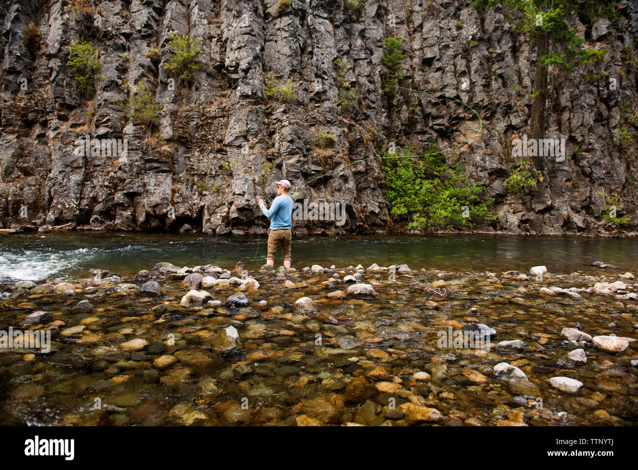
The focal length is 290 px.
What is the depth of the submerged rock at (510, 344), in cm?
273.2
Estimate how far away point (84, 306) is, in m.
3.512
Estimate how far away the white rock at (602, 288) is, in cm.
491.8
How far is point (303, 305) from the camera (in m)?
3.873
